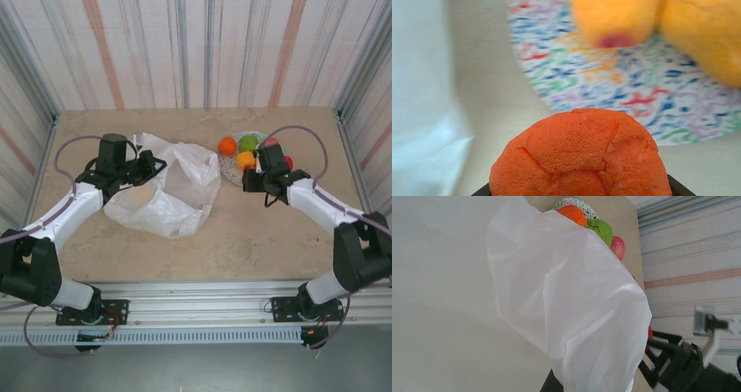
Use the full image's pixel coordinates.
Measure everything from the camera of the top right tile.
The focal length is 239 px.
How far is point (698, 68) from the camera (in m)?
0.186
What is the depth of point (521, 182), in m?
0.073
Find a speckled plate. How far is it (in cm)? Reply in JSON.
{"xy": [634, 91], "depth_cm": 19.2}
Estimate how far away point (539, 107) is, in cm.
20.9
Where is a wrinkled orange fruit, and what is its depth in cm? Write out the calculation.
Pixel: (584, 185)
Edges: (489, 179), (667, 179)
Span in the image = 667 - 489 = 178 px
Actual span ≈ 5.7 cm
Distance from the camera = focal length · actual span / span in the image = 239 · 5.7 / 178 = 7.7 cm
